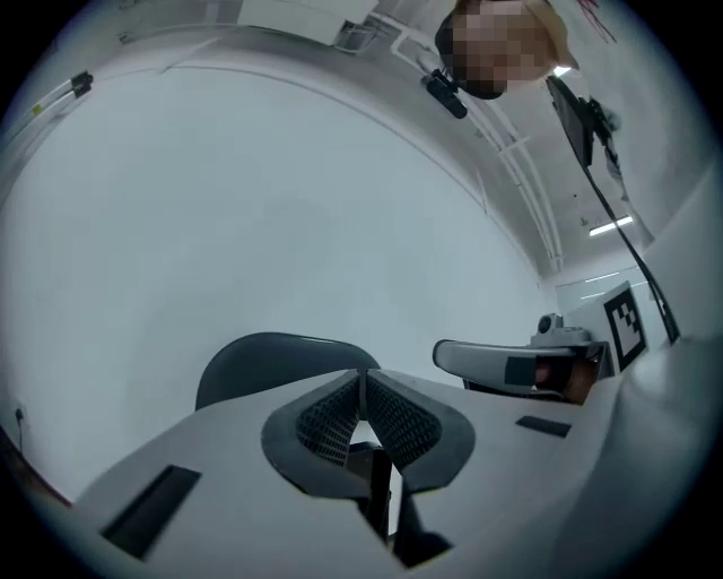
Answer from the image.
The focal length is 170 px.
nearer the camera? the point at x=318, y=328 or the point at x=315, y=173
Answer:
The point at x=318, y=328, by the look of it.
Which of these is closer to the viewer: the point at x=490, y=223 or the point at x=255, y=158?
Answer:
Going with the point at x=255, y=158.
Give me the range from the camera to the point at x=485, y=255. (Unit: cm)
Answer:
Looks like 94.8 cm.
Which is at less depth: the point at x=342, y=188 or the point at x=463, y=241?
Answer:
The point at x=342, y=188 sits closer.
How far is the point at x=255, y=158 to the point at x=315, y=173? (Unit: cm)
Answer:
Estimated: 19.7 cm.
